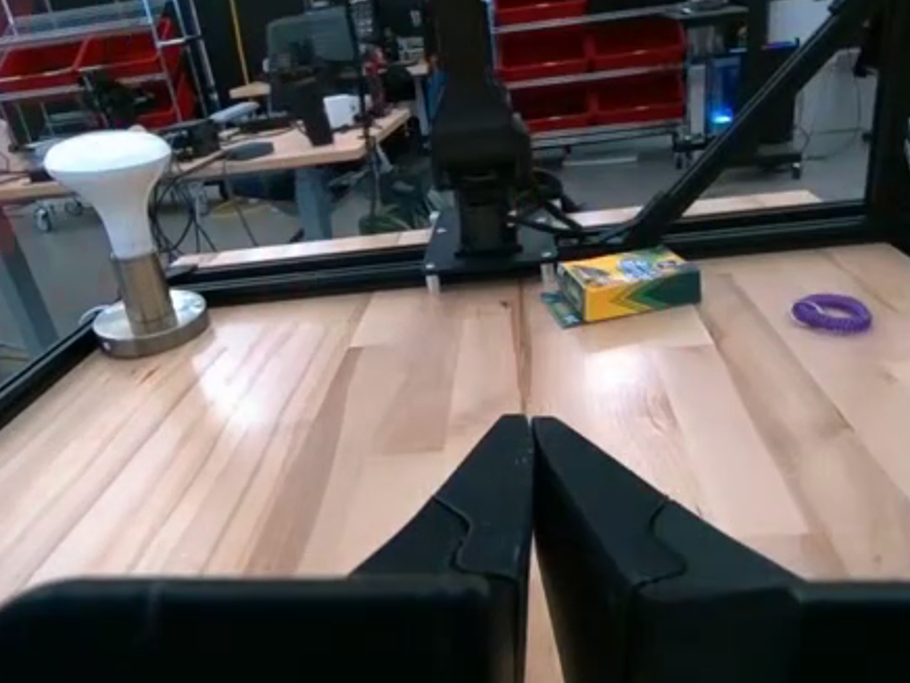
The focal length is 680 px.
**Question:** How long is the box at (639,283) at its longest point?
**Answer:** 10.8cm

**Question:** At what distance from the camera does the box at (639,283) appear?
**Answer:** 52.9cm

